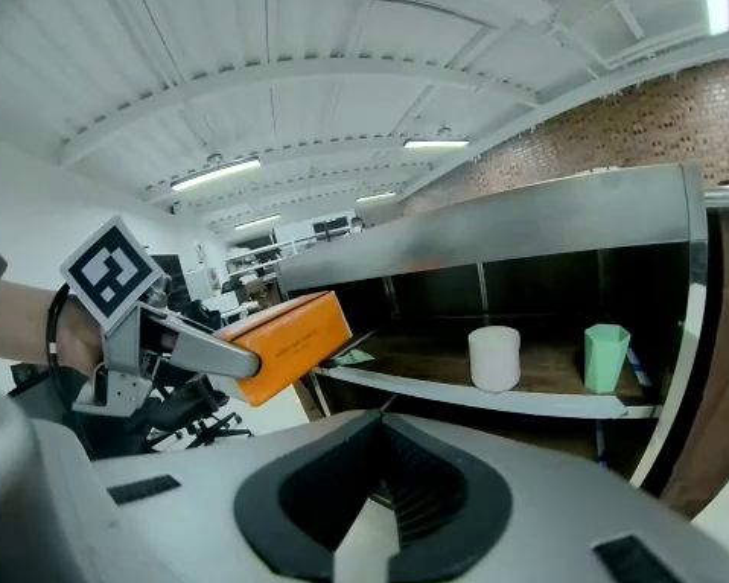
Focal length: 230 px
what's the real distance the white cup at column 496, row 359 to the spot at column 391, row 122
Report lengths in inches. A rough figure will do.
145 inches
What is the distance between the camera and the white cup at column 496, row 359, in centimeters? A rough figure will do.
32 centimeters
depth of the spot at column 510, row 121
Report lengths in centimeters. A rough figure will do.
287 centimeters
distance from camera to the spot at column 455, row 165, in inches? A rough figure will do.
161 inches
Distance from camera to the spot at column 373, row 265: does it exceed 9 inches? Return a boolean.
true
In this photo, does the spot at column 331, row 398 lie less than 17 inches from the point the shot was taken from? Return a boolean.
false
